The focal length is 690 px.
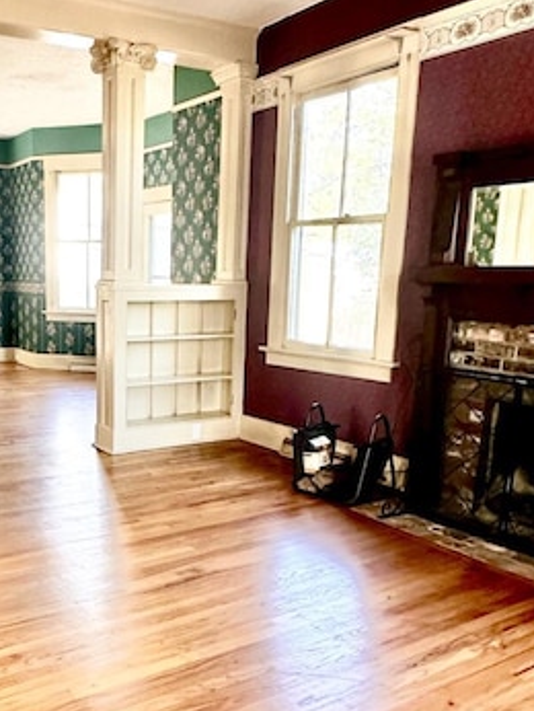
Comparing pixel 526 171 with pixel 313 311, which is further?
pixel 313 311

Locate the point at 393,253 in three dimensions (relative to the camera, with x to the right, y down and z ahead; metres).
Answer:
(0.67, -0.56, 4.36)

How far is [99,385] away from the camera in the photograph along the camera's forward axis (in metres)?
4.92

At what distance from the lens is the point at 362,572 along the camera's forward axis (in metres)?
3.16

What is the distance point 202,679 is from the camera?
7.16 feet

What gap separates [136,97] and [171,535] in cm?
295

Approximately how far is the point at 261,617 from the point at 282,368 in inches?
105

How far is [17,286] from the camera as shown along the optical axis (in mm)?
8957

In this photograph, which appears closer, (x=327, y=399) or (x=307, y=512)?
(x=307, y=512)

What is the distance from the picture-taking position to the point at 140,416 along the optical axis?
5119 millimetres

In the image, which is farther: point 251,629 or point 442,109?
point 442,109

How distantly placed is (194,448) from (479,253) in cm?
238

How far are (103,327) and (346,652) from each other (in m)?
2.98

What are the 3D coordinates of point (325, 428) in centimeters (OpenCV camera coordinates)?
(31, 48, 447)

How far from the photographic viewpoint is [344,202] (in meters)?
4.69

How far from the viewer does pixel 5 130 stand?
867 centimetres

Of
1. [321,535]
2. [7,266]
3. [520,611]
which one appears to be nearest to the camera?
[520,611]

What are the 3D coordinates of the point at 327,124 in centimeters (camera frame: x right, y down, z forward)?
(32, -147, 482)

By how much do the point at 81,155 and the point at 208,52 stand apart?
12.7 ft

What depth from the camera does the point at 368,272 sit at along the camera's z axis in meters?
4.57

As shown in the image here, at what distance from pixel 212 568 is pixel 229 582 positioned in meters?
0.15

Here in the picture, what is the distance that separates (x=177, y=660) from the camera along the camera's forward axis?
2273mm

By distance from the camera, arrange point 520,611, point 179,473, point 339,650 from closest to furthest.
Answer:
point 339,650, point 520,611, point 179,473
